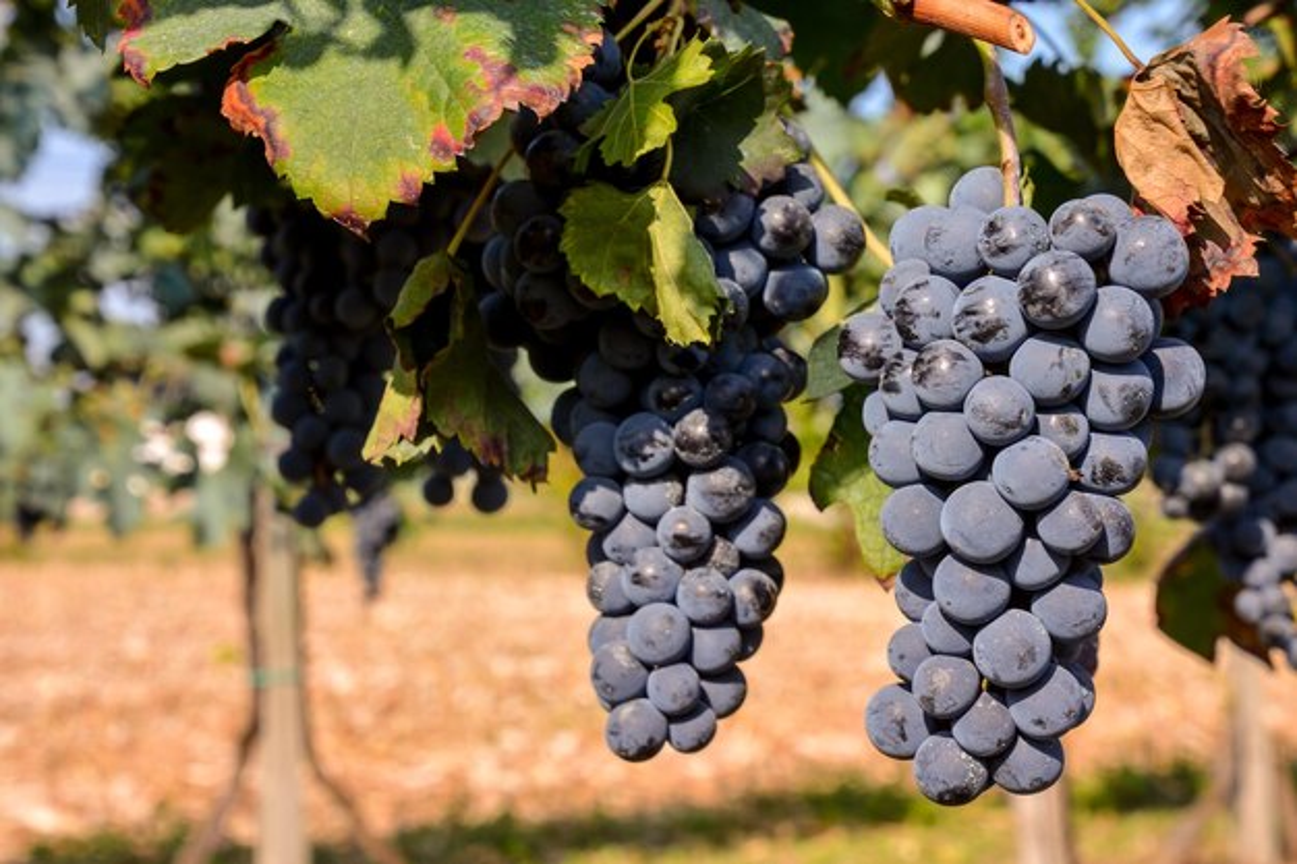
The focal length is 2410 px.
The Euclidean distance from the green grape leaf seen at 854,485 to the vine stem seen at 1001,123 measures 10cm.
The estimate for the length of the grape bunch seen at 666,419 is 17cm.
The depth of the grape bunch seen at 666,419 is 56cm.
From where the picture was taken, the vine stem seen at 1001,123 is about 51cm away.
